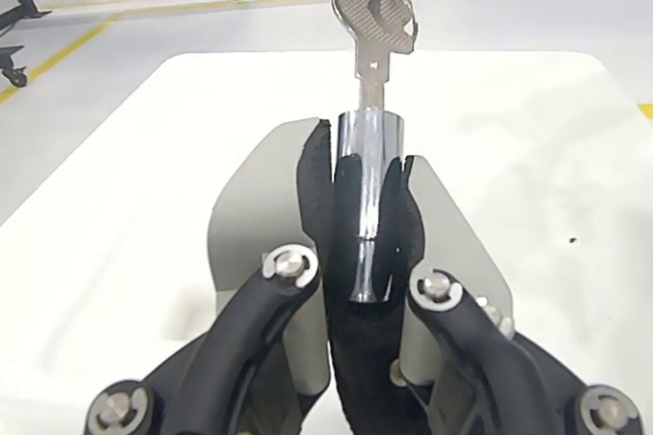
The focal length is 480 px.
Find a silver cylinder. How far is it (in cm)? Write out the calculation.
Location: (368, 135)
Endpoints: (361, 302), (371, 109)
Size in pixels = sqrt((371 - 361)**2 + (302 - 109)**2) = 193 px
Actual size ~ 5.3 cm
Depth = focal length * actual size / size in pixels = 480 * 5.3 / 193 = 13.2 cm
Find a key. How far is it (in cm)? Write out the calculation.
Location: (368, 1)
Endpoints: (353, 36), (414, 19)
Size in pixels = sqrt((414 - 353)**2 + (36 - 19)**2) = 63 px
Actual size ~ 1.9 cm
Depth = focal length * actual size / size in pixels = 480 * 1.9 / 63 = 14.5 cm
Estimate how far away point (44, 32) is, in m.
2.899
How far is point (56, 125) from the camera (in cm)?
184.0
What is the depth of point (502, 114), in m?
0.514
